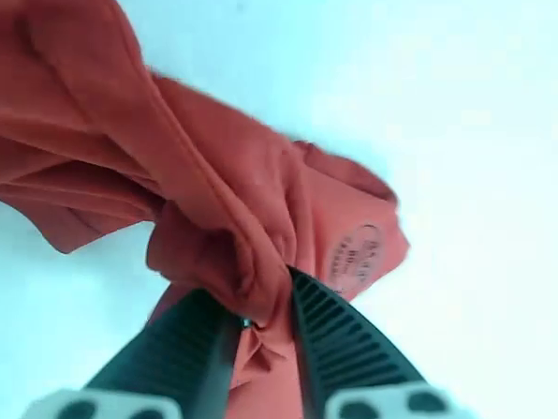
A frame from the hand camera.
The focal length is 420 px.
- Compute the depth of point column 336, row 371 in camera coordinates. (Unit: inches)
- Approx. 3.5in.
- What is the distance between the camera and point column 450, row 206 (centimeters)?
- Approx. 19.1cm.
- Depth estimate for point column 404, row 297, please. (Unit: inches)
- Approx. 8.1in.
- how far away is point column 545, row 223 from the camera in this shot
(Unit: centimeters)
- Approx. 20.0cm.
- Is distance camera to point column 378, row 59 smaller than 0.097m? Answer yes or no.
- No.
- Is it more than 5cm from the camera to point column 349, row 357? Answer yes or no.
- Yes.
